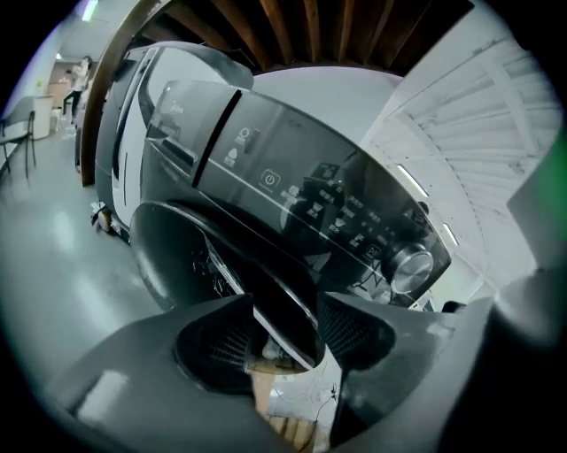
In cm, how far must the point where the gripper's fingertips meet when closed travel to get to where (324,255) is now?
5.3

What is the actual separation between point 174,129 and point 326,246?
25.2cm

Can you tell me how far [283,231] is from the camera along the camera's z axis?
0.14m

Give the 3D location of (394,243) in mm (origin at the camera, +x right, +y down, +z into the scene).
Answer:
(122, 17, 124)

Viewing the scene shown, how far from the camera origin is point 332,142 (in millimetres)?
106

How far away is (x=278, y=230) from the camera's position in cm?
14.3

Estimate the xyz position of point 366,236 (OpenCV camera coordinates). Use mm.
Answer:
(85, 9, 127)

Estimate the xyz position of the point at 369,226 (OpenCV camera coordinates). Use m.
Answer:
(0.086, -0.001, 0.123)

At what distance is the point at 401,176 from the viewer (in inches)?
4.04

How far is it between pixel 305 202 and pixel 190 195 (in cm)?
15.1

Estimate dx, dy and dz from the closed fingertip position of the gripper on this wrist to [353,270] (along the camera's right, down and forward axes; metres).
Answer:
(0.071, -0.004, 0.033)

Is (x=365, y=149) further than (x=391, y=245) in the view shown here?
No

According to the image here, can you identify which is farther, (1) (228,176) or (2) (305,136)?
(1) (228,176)

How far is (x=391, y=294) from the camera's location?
0.486 feet

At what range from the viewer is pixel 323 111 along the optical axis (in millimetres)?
99

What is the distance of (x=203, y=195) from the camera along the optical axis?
14.9cm

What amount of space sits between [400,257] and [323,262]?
9.0 centimetres

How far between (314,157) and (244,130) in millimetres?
78

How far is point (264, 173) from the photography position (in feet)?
0.41

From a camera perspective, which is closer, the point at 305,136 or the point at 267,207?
the point at 305,136

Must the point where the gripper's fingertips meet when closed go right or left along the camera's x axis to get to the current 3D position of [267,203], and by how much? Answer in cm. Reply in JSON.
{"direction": "left", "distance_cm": 2.6}

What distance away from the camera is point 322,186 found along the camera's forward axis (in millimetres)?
120

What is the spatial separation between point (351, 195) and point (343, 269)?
0.08m

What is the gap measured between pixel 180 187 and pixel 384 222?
0.26 metres
